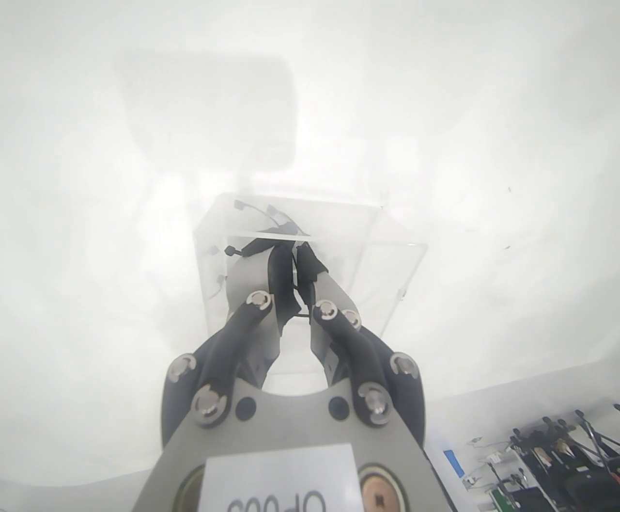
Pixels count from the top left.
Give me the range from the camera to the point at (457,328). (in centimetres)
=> Looks like 19.9 cm.
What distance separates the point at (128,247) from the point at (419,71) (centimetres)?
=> Roughly 17.2 cm in a straight line.
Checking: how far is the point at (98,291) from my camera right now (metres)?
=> The point at (98,291) sits about 0.135 m away.
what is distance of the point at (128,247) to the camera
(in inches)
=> That's 4.8 in.
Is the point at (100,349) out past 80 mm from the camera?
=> yes
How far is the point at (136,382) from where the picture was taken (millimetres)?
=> That's 186 mm.
